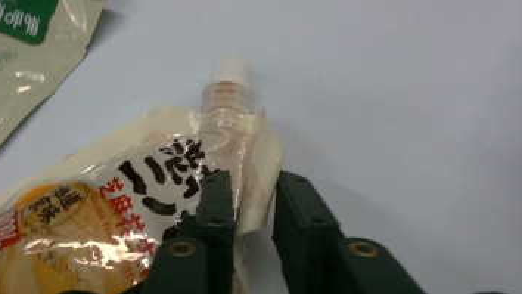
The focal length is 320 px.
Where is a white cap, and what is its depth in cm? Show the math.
Location: (229, 67)
Opposite edges: (212, 67), (247, 73)
Apparent size = √((247 - 212)² + (73 - 67)²) = 36 px
Actual size ≈ 1.7 cm
Distance from the camera = focal length × actual size / apparent size = 320 × 1.7 / 36 = 15.1 cm
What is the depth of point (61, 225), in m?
0.102
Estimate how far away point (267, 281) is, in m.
0.114
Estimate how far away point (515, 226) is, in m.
0.118
